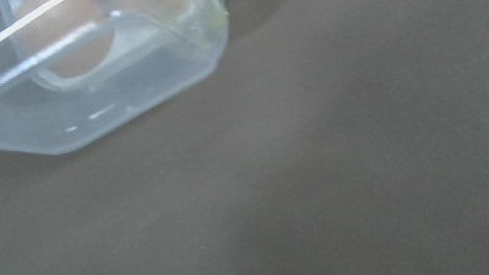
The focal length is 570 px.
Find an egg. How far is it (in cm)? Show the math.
Position in the image: (59, 10)
Edges: (24, 48), (101, 11)
Size in the image = sqrt((101 - 24)^2 + (48 - 11)^2) = 85 px
True size ≈ 3.3 cm
Distance from the camera = focal length * true size / size in the image = 570 * 3.3 / 85 = 22.1 cm
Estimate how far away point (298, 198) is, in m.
0.263
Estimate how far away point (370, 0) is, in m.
0.264
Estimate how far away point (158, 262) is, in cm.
27.8
